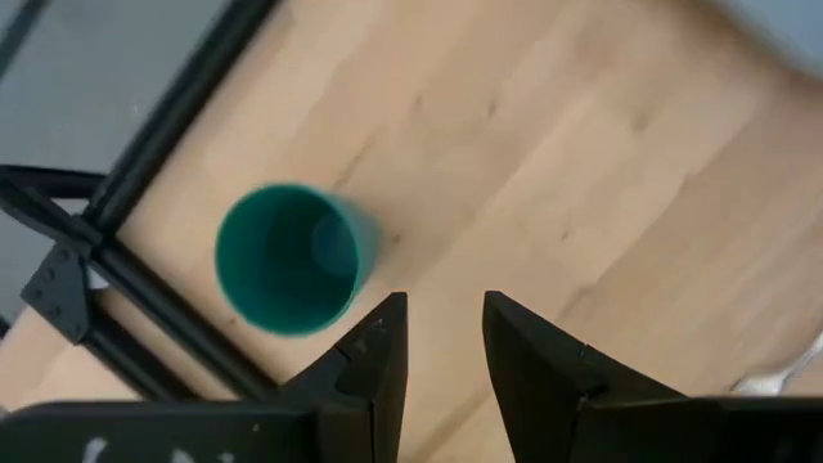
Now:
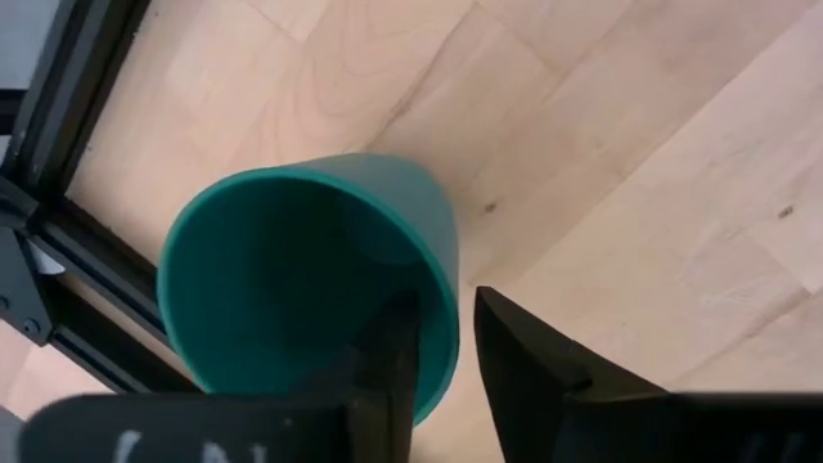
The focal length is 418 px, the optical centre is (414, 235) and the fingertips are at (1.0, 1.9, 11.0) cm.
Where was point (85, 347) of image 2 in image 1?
[109, 346]
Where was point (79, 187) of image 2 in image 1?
[127, 231]
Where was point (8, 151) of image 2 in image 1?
[89, 204]
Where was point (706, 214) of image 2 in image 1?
[521, 239]
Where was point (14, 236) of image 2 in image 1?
[78, 259]
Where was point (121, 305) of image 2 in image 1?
[147, 311]
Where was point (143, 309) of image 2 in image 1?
[164, 315]
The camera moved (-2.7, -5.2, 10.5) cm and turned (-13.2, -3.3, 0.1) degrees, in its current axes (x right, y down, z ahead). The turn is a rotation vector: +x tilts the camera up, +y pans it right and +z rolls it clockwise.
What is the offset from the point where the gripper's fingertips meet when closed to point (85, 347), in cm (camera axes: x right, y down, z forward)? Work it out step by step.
In image 1: (109, 346)
Lens distortion: small
Corrected for the turn = (109, 346) rotated by (13.2, 3.3, -0.1) degrees = (154, 245)
Shift in y = 245 − 347 = -102 px
Pixels from centre = 245 − 235 = 10 px
Depth = (focal length × move down − pixels from centre × move ahead) ÷ shift = (418 × (-5.2) − 10 × 10.5) ÷ (-102) = (-2173.6 − 105) ÷ (-102) = -2278.6 ÷ (-102) = 22.3 cm
Right of the camera ≈ -17.8 cm
Down from the camera ≈ 6.1 cm
From the fingertips = (right, down, depth) − fingertips = (-17.8, 6.1, 22.3) − (1.0, 1.9, 11.0) = (-18.8, 4.2, 11.3) cm
Between the fingers? no
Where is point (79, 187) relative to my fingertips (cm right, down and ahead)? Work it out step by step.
In image 1: (127, 231)
Lens distortion: small
Corrected for the turn = (127, 231) rotated by (13.2, 3.3, -0.1) degrees = (154, 135)
Shift in x = 154 − 79 = 75 px
Pixels from centre = 154 − 414 = -260 px
Depth = (focal length × move right − pixels from centre × move ahead) ÷ shift = (418 × (-2.7) − (-260) × 10.5) ÷ 75 = (-1128.6 − (-2730)) ÷ 75 = 1601.4 ÷ 75 = 21.4 cm
Right of the camera ≈ -17.5 cm
Down from the camera ≈ -2.5 cm
From the fingertips = (right, down, depth) − fingertips = (-17.5, -2.5, 21.4) − (1.0, 1.9, 11.0) = (-18.5, -4.4, 10.4) cm
Between the fingers? no
